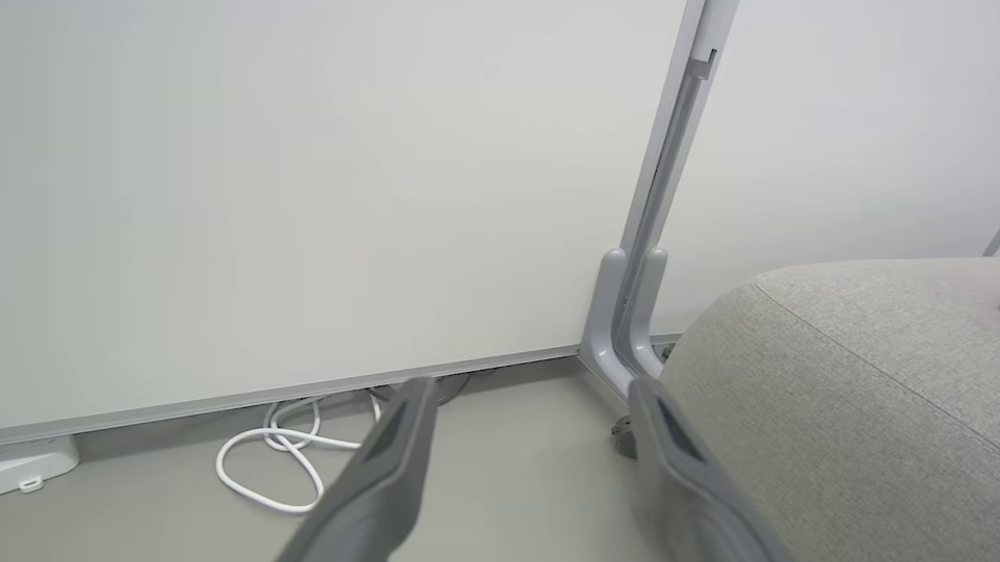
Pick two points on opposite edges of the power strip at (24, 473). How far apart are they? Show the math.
True span ≈ 5.6 cm
Edge pixels: (19, 441), (27, 493)
Span in pixels = sqrt((27 - 19)^2 + (493 - 441)^2) = 53 px
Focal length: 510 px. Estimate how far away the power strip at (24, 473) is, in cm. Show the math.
Distance from the camera = focal length * true span / span in pixels = 510 * 5.6 / 53 = 53.9 cm
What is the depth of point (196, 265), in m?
0.490
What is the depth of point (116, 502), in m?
0.530
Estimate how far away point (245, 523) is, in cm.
54.0
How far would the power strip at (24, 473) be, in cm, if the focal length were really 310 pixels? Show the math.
Distance from the camera = focal length * true span / span in pixels = 310 * 5.6 / 53 = 32.8 cm
